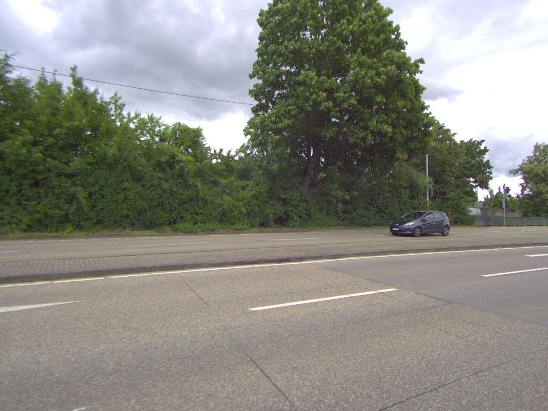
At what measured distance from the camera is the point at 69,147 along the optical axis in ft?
53.4

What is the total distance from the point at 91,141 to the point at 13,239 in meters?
5.21

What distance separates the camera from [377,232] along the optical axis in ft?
63.6

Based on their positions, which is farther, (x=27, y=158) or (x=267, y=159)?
(x=267, y=159)

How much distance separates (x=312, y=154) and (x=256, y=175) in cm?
566

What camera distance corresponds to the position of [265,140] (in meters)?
20.2

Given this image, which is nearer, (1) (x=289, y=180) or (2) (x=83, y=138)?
(2) (x=83, y=138)

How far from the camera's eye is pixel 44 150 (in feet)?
50.7

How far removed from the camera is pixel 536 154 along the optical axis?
41.6 metres

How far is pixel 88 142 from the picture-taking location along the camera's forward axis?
15.8 m

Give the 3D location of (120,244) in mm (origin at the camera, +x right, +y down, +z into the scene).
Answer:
(-5433, 1316, 12124)

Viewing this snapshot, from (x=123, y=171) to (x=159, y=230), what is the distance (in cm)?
324

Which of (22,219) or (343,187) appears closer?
(22,219)

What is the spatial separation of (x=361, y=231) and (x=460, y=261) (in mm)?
10339

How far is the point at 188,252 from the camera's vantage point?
31.2 ft

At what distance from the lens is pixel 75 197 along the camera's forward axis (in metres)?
15.5

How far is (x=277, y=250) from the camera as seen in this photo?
10113 millimetres

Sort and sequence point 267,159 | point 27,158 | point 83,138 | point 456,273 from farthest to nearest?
point 267,159, point 83,138, point 27,158, point 456,273

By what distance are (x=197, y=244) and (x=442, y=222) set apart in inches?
570

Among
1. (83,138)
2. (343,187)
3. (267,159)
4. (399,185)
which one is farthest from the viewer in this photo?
(399,185)

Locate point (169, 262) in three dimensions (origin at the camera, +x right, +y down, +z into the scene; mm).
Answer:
(-2424, 1274, 7890)

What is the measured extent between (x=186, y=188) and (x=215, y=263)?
10343mm

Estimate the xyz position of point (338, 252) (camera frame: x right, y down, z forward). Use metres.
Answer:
(1.98, 1.38, 10.21)
